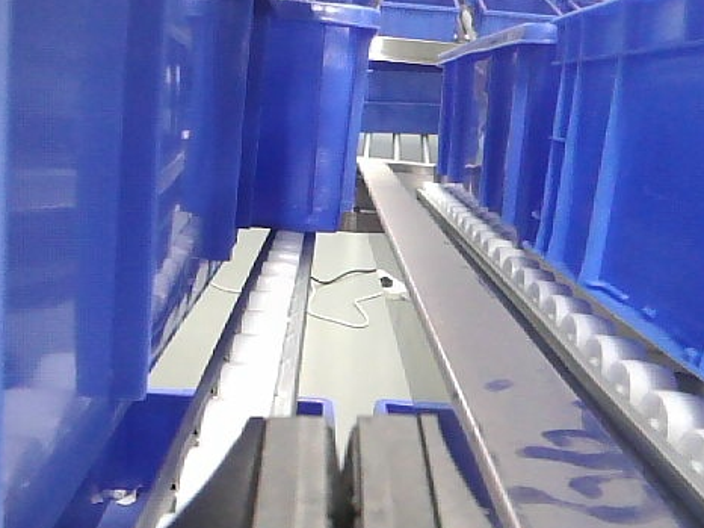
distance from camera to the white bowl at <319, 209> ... No white bowl visible.
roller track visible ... 1.
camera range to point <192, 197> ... 33 centimeters.
